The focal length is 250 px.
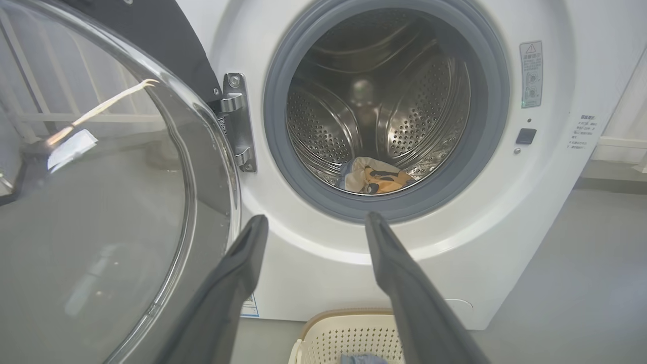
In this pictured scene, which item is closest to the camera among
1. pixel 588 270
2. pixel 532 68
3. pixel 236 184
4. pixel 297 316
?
pixel 236 184

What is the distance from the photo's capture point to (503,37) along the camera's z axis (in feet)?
0.931

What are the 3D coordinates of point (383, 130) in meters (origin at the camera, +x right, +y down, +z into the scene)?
(0.172, -0.118, 0.691)

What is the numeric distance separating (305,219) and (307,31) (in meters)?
0.280

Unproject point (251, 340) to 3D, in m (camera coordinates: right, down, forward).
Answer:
(-0.153, 0.367, 0.535)

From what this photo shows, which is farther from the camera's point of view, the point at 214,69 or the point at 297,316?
the point at 297,316

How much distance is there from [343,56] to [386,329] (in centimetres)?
58.4

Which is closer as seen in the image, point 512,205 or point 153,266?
point 153,266

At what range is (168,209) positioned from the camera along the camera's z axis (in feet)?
0.858

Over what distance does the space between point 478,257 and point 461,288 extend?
8.4 centimetres

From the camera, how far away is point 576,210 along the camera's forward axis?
3.129 feet

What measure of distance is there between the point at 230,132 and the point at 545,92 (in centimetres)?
40.6

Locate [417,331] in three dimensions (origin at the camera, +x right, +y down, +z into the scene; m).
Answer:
(0.025, 0.041, 0.063)

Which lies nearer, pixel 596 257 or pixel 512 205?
pixel 512 205

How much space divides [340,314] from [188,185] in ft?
1.139

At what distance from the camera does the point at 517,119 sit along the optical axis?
0.327 metres

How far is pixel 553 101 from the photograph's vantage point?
30.9 cm

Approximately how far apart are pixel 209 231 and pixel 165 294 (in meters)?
0.085

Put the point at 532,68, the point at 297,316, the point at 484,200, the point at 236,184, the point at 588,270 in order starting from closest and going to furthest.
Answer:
1. the point at 236,184
2. the point at 532,68
3. the point at 484,200
4. the point at 297,316
5. the point at 588,270

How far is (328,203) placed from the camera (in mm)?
411

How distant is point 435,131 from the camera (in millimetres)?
677

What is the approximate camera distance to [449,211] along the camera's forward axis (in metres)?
0.401

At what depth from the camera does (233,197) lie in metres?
0.222
